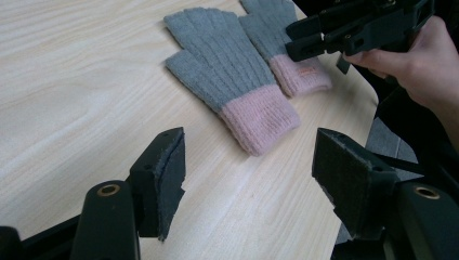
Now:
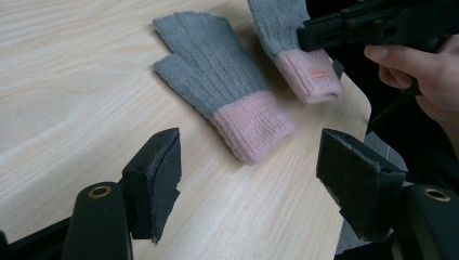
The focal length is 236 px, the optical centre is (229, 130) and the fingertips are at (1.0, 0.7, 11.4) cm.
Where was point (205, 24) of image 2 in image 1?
[213, 19]
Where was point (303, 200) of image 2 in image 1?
[307, 190]
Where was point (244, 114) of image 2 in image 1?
[251, 108]
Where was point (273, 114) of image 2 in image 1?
[279, 107]
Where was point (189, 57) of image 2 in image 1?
[199, 53]
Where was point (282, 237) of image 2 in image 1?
[285, 224]
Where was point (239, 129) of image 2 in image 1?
[246, 122]
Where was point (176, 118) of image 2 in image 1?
[187, 112]
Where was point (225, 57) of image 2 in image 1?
[233, 53]
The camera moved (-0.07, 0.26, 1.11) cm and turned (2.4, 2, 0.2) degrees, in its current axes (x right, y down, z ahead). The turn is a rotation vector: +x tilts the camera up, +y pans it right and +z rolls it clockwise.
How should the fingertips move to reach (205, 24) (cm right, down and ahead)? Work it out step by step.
Match in image 1: (213, 19)
Lens distortion: small
Corrected for the turn = (213, 19) rotated by (-2.4, -2, -0.2) degrees = (205, 31)
Shift in y = 31 - 24 = 7 px, too small to triangulate
Depth by eye ≈ 24.0 cm
Right of the camera = (x - centre x) * depth / focal length = (205 - 229) * 24.0 / 236 = -2.4 cm
Down from the camera = (y - centre y) * depth / focal length = (24 - 130) * 24.0 / 236 = -10.8 cm
From the fingertips = (right, down, depth) - fingertips = (-2.4, -10.8, 24.0) - (1.0, 0.7, 11.4) = (-3.4, -11.5, 12.6) cm
If I closed now, would that point be between the fingertips? no
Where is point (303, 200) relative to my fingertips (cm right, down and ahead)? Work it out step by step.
Match in image 1: (307, 190)
Lens distortion: small
Corrected for the turn = (307, 190) rotated by (-2.4, -2, -0.2) degrees = (299, 200)
Shift in x = 299 - 303 = -4 px, too small to triangulate
Depth by eye ≈ 21.7 cm
Right of the camera ≈ 6.8 cm
Down from the camera ≈ 6.6 cm
From the fingertips = (right, down, depth) - fingertips = (6.8, 6.6, 21.7) - (1.0, 0.7, 11.4) = (5.8, 5.9, 10.3) cm
If I closed now, would that point be between the fingertips? no
